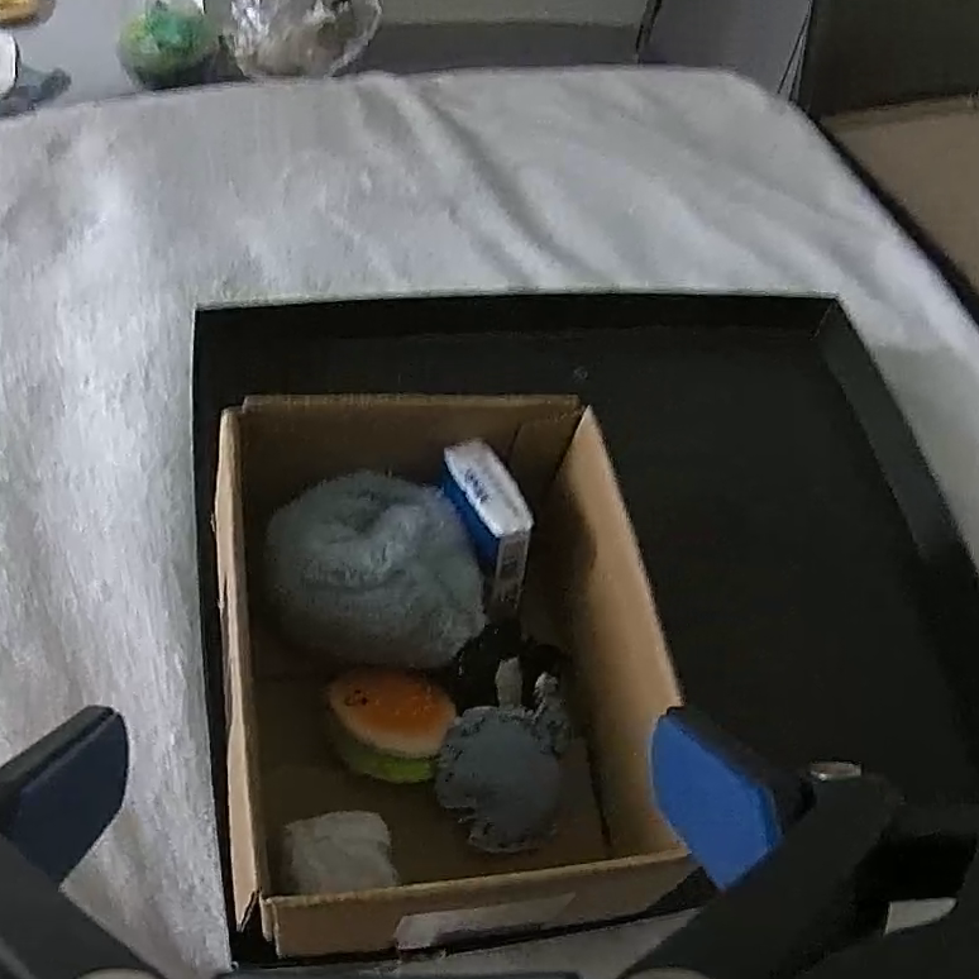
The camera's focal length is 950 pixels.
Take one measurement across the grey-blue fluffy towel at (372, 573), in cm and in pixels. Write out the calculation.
Actual size ≈ 8.2 cm
Edges: (368, 667), (378, 471)
Apparent size = √((378 - 368)² + (667 - 471)²) = 196 px
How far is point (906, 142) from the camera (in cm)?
76.7
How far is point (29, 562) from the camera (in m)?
0.428
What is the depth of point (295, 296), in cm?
57.0
